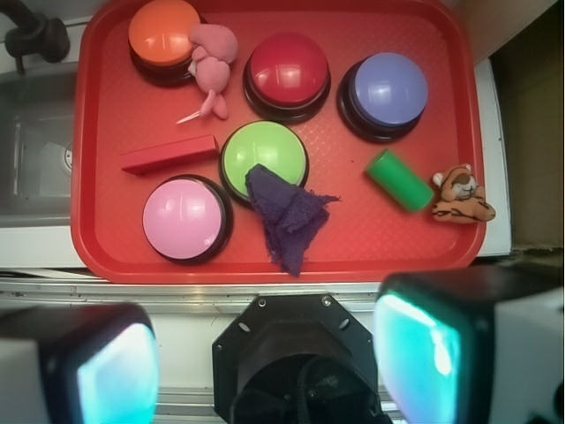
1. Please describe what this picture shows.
The picture shows a tray seen from above, holding several round dome-topped buttons, a piece of cloth, two blocks and two small toy animals, with parts of a gripper visible at the bottom and a sink at the left.
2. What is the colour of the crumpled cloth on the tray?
The crumpled cloth is dark purple.
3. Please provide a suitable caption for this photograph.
A robotic gripper is positioned before a tray of assorted buttons, blocks and toys.
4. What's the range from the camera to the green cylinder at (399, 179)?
26.6 centimetres
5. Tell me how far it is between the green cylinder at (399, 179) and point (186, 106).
21.9 centimetres
